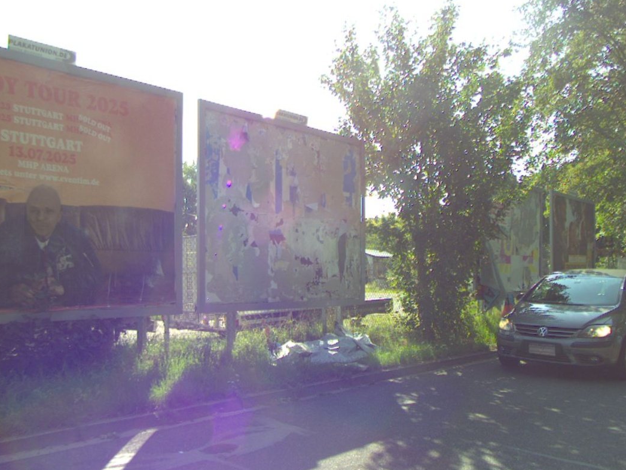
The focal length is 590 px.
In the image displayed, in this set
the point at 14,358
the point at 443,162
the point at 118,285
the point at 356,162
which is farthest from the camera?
the point at 443,162

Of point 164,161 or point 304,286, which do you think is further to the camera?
point 304,286

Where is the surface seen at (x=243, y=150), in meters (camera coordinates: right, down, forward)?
(-0.99, -1.14, 8.42)

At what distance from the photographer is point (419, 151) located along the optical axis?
11.2 m

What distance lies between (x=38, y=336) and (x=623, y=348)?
25.9ft

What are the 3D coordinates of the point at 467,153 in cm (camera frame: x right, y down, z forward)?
(275, -140, 1157)

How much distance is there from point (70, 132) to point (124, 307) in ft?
6.67

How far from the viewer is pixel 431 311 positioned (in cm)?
1150

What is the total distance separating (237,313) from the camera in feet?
27.6

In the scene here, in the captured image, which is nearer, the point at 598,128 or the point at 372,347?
the point at 372,347

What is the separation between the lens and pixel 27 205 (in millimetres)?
5919

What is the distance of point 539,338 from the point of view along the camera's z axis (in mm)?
9367

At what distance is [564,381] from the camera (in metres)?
8.69

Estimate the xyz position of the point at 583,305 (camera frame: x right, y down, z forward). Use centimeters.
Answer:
(396, 102, 965)

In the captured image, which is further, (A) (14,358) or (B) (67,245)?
(B) (67,245)

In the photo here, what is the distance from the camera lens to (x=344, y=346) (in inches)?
366

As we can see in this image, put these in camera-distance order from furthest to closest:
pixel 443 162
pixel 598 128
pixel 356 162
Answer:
pixel 598 128 > pixel 443 162 > pixel 356 162

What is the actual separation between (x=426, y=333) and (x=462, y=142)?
3424 millimetres

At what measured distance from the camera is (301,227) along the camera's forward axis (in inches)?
367

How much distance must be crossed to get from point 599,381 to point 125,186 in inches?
267

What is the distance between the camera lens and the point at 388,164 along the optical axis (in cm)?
1137

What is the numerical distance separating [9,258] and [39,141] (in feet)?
4.13

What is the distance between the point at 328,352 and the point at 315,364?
664 millimetres
